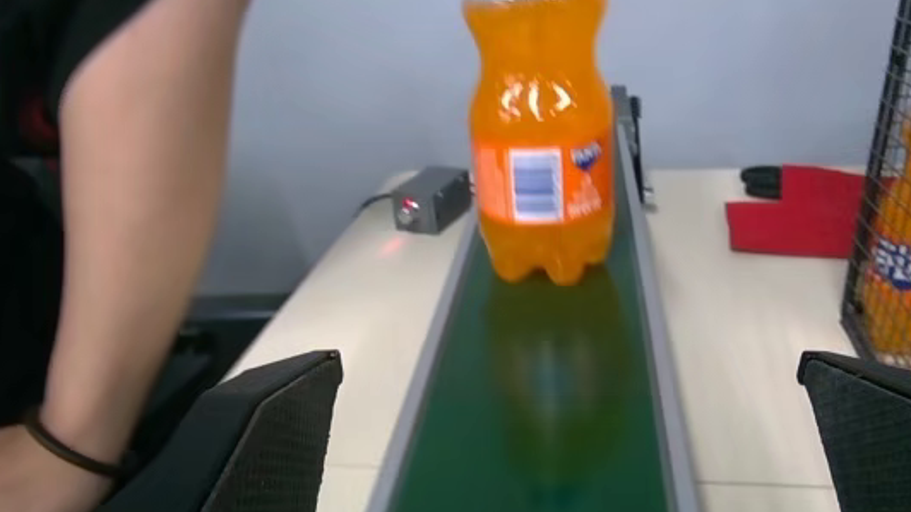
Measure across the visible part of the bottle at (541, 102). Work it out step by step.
True size ≈ 6.0 cm
Endpoints: (472, 106), (608, 100)
Size in the image = √((608 - 472)² + (106 - 100)²) = 136 px
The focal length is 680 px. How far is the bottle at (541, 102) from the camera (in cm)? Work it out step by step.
Distance from the camera = focal length · true size / size in the image = 680 · 6.0 / 136 = 30.0 cm
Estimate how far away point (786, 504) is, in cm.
27.8
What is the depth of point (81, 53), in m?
0.353
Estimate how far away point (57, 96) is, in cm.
36.1
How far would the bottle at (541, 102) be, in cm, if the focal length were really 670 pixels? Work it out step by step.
Distance from the camera = focal length · true size / size in the image = 670 · 6.0 / 136 = 29.6 cm
